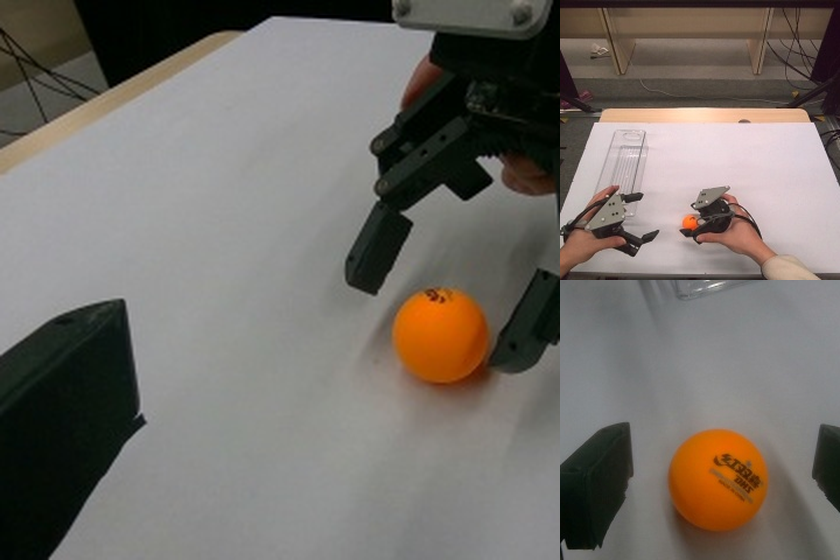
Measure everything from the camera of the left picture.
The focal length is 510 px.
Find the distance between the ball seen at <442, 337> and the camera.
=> 19.3 centimeters
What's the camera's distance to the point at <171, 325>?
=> 27.7 centimeters
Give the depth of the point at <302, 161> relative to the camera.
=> 38.6 centimeters
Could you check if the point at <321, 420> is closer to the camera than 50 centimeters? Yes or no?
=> yes
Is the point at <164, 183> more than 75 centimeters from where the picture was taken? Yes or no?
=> no
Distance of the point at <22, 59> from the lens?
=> 125.3 centimeters
